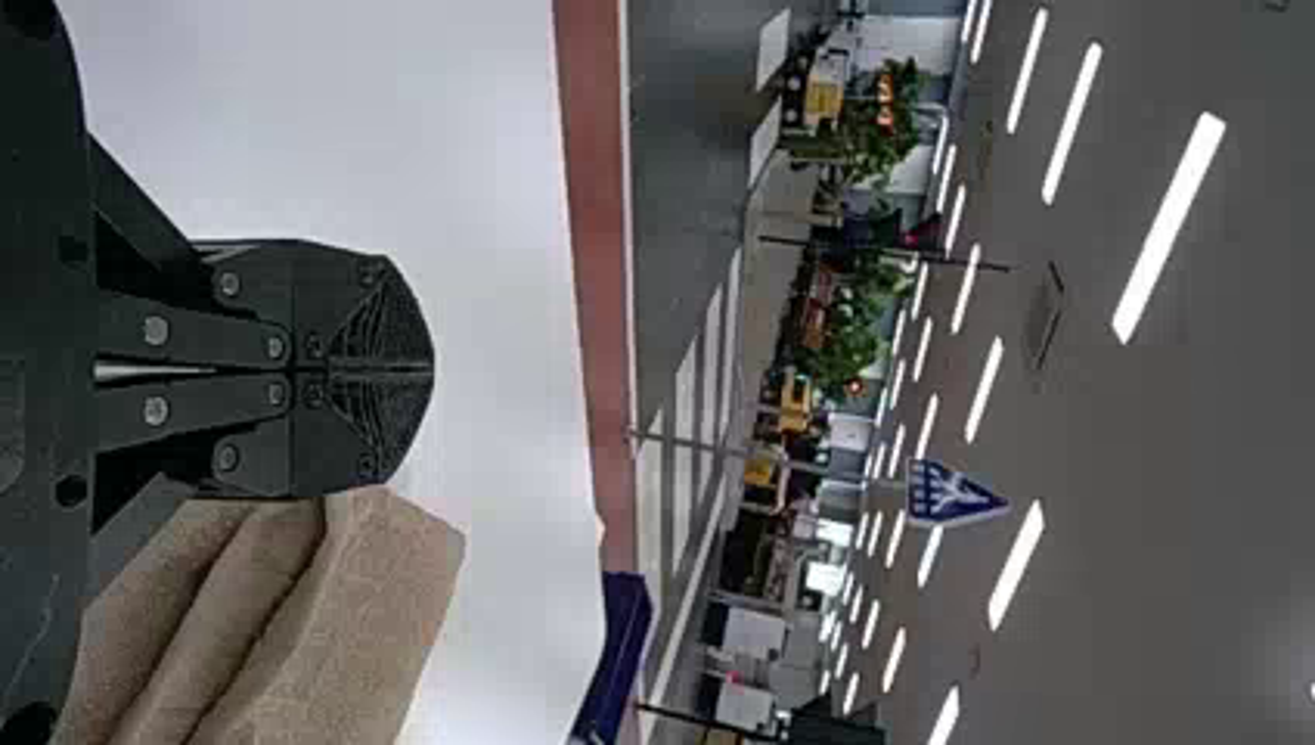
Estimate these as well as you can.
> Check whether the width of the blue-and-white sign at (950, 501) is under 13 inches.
no
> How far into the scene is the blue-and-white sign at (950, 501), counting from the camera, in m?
3.272 meters
